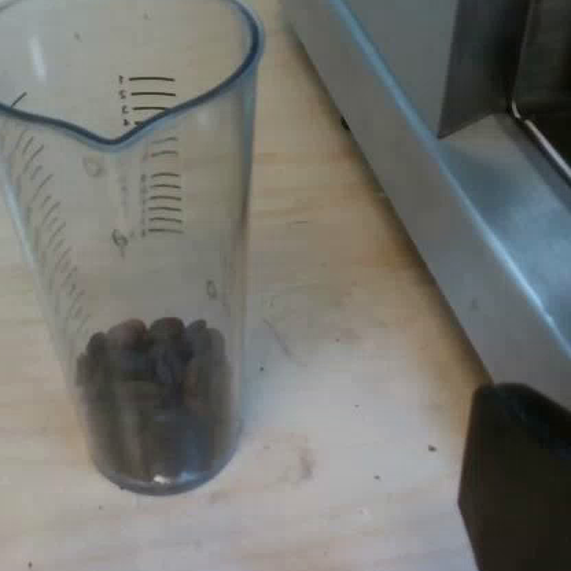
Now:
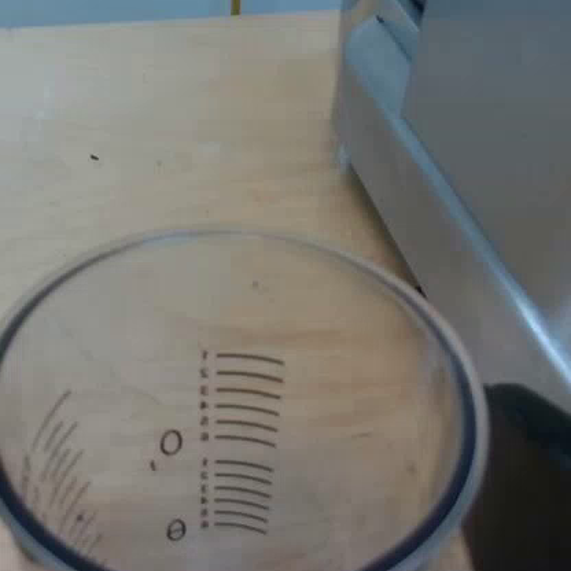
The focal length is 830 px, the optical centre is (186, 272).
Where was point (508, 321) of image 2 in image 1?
[386, 108]
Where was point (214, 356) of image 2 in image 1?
[128, 80]
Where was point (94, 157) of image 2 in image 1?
[73, 36]
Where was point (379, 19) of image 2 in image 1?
out of view
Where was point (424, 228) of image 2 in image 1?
[336, 56]
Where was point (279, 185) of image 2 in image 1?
hidden
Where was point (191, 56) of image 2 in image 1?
out of view
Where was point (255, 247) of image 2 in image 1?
out of view
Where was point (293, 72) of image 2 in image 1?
out of view
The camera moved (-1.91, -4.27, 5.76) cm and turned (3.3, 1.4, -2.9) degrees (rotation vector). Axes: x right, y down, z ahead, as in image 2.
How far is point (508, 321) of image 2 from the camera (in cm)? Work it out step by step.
Match in image 1: (386, 108)
Lens distortion: small
Corrected for the turn = (386, 108) rotated by (-3.3, -1.4, 2.9) degrees = (370, 168)
Shift in y = 168 - 321 = -153 px
Pixels from centre = 168 - 272 = -104 px
Depth = (focal length * move down - pixels from centre * move ahead) / shift = (830 * (-4.27) - (-104) * 5.76) / (-153) = (-3544.1 - (-599.04)) / (-153) = -2945.06 / (-153) = 19.2 cm
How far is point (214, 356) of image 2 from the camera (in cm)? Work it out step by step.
Match in image 1: (128, 80)
Lens distortion: small
Corrected for the turn = (128, 80) rotated by (-3.3, -1.4, 2.9) degrees = (117, 126)
Shift in y = 126 - 356 = -230 px
Pixels from centre = 126 - 272 = -146 px
Depth = (focal length * move down - pixels from centre * move ahead) / shift = (830 * (-4.27) - (-146) * 5.76) / (-230) = (-3544.1 - (-840.96)) / (-230) = -2703.14 / (-230) = 11.8 cm
